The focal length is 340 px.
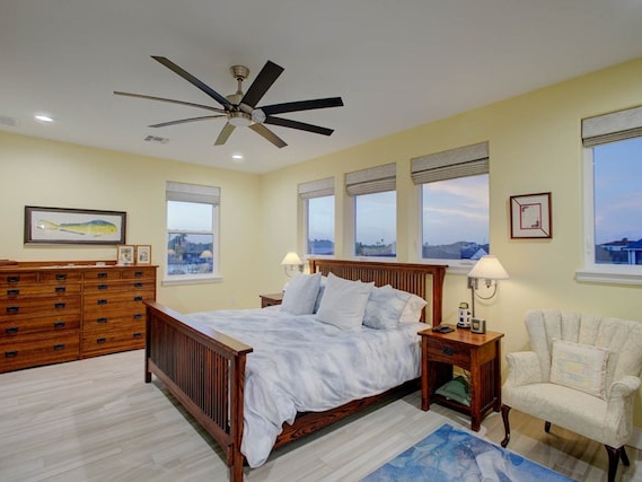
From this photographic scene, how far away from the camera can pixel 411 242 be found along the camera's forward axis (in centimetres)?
373

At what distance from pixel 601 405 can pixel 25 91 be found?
4849mm

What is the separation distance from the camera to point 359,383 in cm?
258

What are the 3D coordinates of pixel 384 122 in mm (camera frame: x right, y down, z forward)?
(661, -1234, 3541)

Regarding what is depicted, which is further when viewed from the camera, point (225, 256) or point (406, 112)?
point (225, 256)

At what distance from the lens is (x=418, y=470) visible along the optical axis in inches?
82.5

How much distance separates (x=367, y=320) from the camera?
3183 mm

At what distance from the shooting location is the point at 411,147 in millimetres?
3698

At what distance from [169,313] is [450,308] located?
8.55 feet

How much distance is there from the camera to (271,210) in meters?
5.87

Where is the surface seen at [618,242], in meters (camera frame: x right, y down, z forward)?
(2.21, 0.01, 2.46)

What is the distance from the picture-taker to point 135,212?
493cm

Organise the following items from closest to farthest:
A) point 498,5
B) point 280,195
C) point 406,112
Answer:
point 498,5 < point 406,112 < point 280,195

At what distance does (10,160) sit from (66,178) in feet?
1.74

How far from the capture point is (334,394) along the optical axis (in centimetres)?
243

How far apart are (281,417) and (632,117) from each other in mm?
3094

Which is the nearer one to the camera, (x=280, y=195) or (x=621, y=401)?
(x=621, y=401)

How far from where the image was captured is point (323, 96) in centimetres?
296

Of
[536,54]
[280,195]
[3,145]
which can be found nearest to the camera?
[536,54]

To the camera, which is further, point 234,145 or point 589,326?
point 234,145

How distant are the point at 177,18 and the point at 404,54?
4.68 feet

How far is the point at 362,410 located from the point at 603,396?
5.49 ft

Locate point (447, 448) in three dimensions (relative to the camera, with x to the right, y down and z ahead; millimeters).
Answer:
(862, 1413, 2302)
